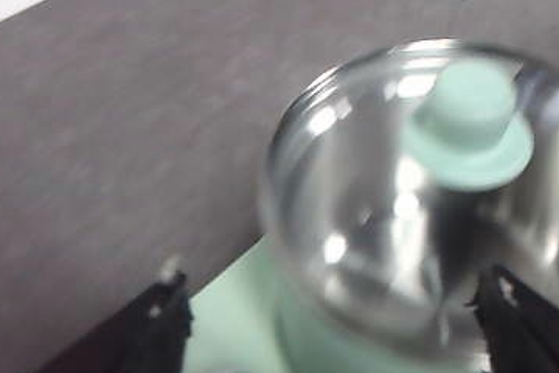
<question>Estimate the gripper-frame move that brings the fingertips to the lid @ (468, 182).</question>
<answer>right by 0.046 m; down by 0.038 m; forward by 0.124 m</answer>
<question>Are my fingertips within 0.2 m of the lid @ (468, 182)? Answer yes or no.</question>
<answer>yes</answer>
